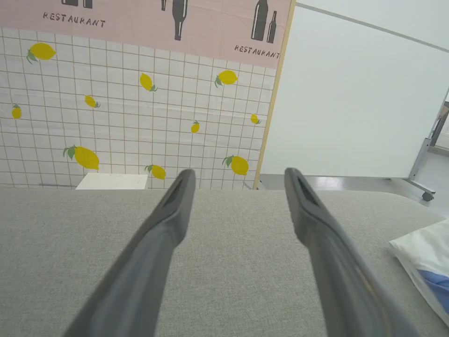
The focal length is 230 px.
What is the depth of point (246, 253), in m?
0.30
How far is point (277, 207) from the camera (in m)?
0.43
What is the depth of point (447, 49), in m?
1.22
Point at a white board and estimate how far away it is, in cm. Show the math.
Position in the image: (365, 78)
Opposite edges: (343, 175), (378, 29)
Size in pixels = √((378 − 343)² + (175 − 29)²) = 150 px
Real size ≈ 78.9 cm
Depth = focal length × real size ÷ size in pixels = 230 × 78.9 ÷ 150 = 121.0 cm
